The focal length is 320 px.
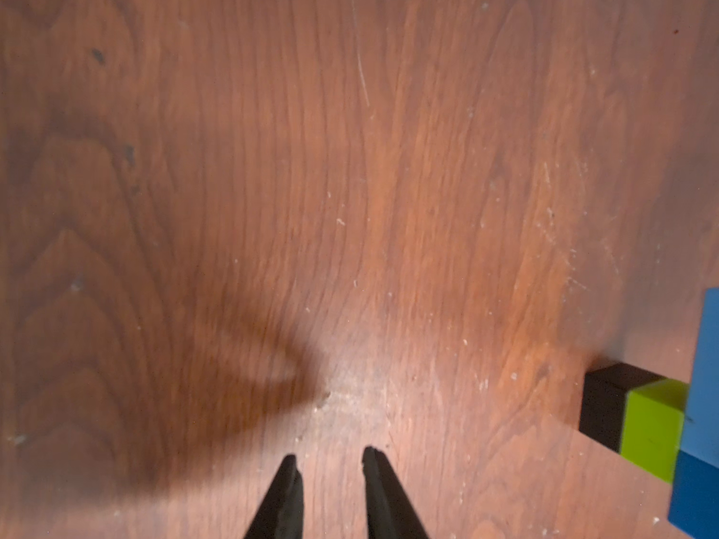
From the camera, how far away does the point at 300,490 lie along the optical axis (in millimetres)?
89

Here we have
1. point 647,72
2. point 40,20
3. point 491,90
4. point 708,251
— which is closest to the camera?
point 40,20

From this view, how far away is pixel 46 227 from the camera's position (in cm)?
7.7

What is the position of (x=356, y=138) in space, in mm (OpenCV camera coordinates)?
(-1, -40, 107)

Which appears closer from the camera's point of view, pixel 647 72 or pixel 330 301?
pixel 330 301

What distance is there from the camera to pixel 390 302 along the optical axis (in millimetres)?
120

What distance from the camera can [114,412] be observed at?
8.8 cm

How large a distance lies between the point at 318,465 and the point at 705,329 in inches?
5.96

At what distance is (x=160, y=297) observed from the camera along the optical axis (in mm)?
90

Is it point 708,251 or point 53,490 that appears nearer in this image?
point 53,490

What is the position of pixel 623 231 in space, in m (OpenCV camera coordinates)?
(0.127, -0.017, 0.164)

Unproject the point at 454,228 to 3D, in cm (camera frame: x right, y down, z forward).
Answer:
(3.6, -1.5, 12.7)

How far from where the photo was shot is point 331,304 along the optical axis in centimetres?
11.0

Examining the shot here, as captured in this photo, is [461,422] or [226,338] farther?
[461,422]

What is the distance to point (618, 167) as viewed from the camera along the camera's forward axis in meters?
0.156

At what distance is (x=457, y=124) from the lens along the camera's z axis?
12.1 centimetres

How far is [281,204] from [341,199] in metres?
0.020

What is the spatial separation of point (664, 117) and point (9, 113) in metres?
0.247

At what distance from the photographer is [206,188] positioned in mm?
91

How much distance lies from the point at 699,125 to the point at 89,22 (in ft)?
0.839

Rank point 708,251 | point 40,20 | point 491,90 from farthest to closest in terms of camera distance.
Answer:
point 708,251, point 491,90, point 40,20

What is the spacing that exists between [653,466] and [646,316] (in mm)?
72
